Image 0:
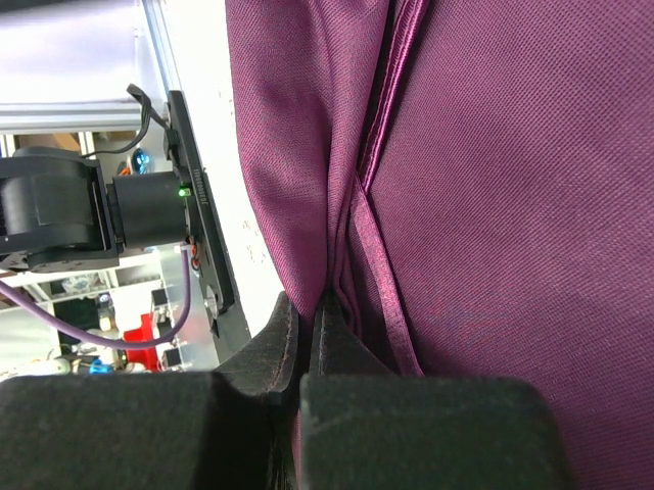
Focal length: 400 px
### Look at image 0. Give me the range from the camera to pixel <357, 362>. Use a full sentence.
Relative to the camera, pixel <357, 362> sits at a depth of 8.2 cm.

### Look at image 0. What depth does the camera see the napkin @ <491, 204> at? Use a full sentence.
Looking through the camera, the napkin @ <491, 204> is about 8.7 cm away.

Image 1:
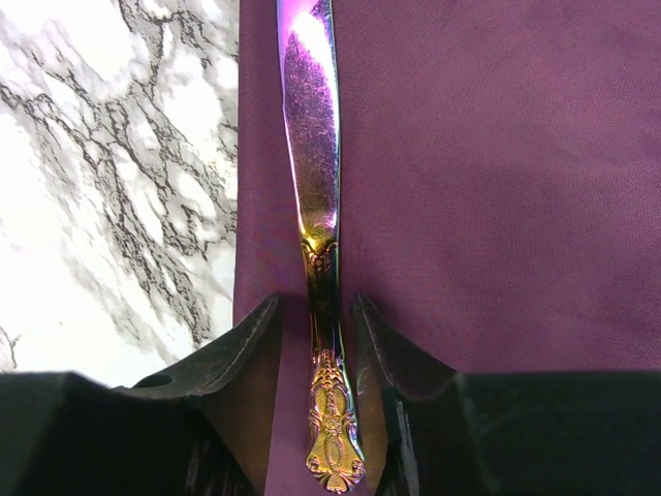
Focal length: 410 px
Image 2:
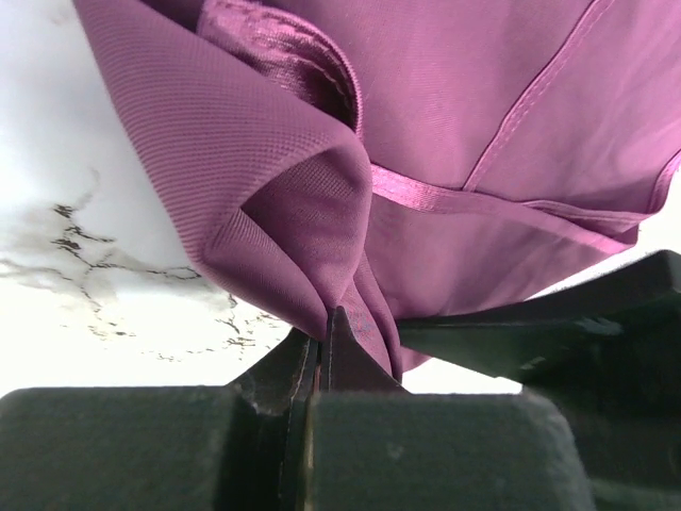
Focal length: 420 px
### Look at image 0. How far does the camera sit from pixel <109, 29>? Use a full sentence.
Measured from the camera, pixel <109, 29> is 49.6 cm away.

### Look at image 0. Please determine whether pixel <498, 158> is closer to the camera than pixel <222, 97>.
yes

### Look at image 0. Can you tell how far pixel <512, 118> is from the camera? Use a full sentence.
The distance from the camera to pixel <512, 118> is 7.9 cm.

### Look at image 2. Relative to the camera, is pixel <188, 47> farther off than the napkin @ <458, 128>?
no

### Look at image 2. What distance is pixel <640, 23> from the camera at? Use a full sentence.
Relative to the camera, pixel <640, 23> sits at a depth of 15.3 cm.

